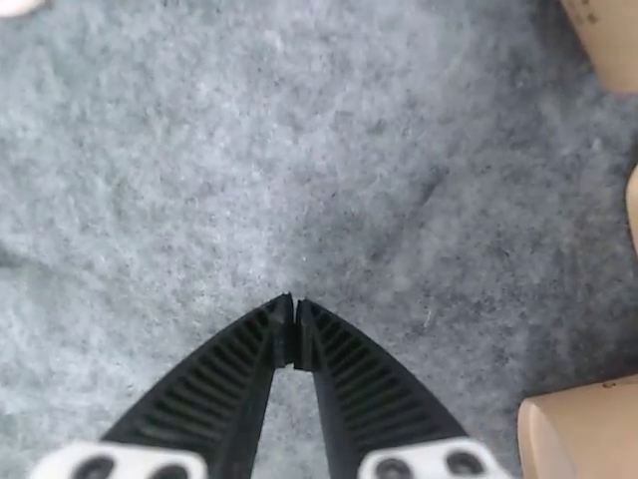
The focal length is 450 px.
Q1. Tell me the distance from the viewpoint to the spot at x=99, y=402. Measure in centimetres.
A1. Its depth is about 14.1 cm.

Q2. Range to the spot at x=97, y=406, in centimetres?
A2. Looks like 14.1 cm.

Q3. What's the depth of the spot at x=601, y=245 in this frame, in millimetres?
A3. Close to 138 mm.

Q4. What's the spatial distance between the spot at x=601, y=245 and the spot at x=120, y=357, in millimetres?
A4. Best guess: 151 mm.

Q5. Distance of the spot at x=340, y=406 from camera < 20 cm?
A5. yes

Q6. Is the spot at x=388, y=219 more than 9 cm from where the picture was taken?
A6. yes

